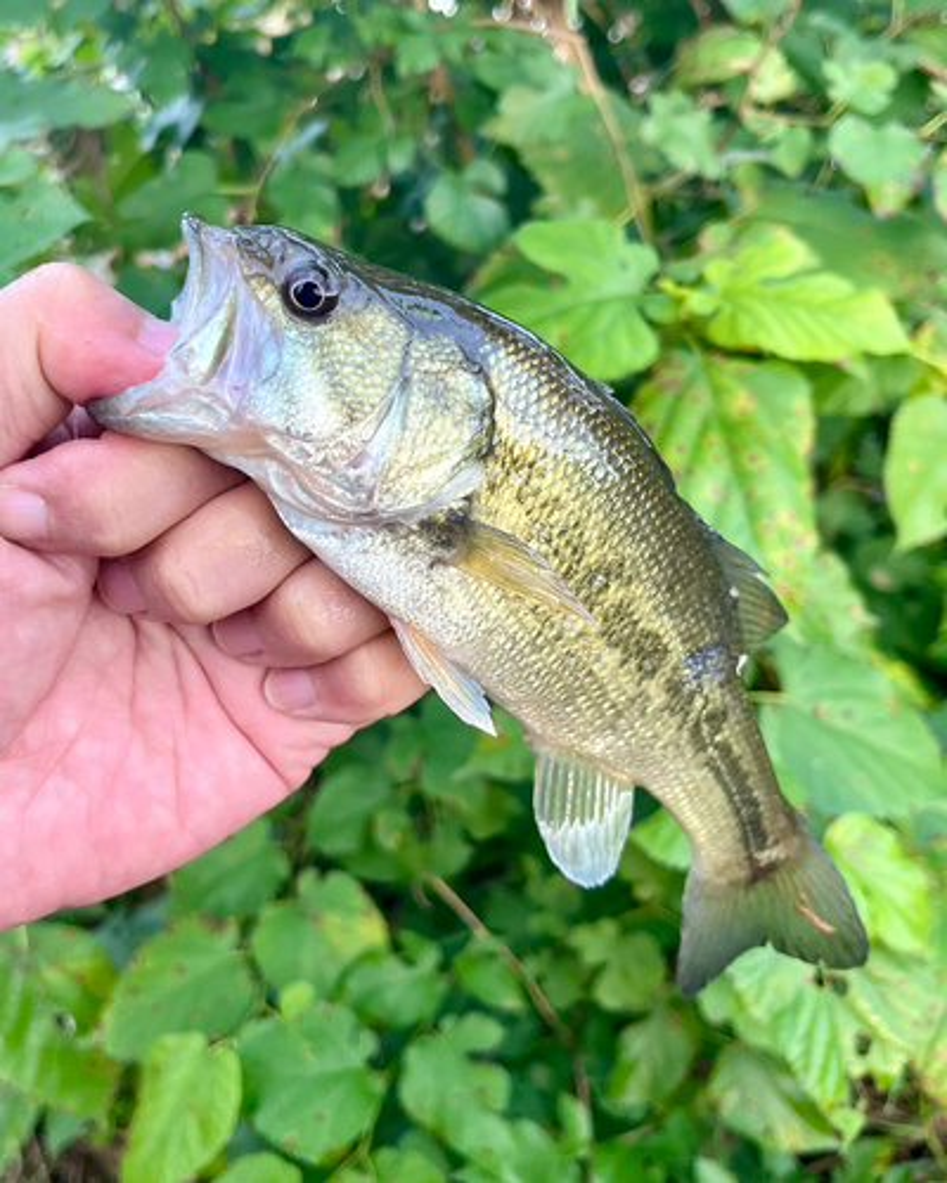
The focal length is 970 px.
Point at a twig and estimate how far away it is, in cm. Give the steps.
Location: (526, 985)
Edge pixels: (436, 876), (590, 1127)
Size in pixels = sqrt((590 - 436)^2 + (1127 - 876)^2) = 294 px
Real size: about 10.2 cm
Distance = focal length * real size / size in pixels = 970 * 10.2 / 294 = 33.7 cm
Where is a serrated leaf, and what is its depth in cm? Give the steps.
Location: (739, 453)
Edge pixels: (683, 351), (801, 592)
Size in pixels = sqrt((801 - 683)^2 + (592 - 351)^2) = 268 px
Real size: about 7.4 cm
Distance = focal length * real size / size in pixels = 970 * 7.4 / 268 = 26.8 cm
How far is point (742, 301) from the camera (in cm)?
27.0
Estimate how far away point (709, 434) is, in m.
0.270
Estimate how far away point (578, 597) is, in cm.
21.6
